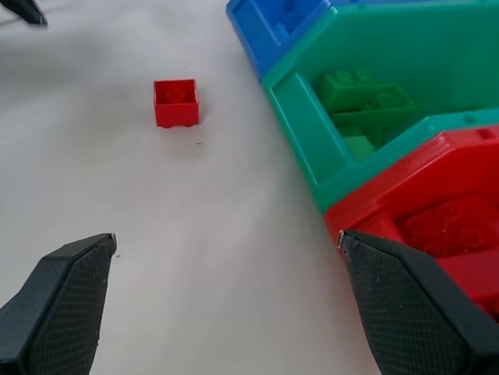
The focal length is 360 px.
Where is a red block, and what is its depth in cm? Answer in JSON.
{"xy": [176, 102], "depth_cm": 27.3}
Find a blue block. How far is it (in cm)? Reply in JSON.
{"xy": [269, 26], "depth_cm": 27.3}
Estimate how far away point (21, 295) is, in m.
0.065
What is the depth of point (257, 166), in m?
0.252
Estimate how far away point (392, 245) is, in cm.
8.3
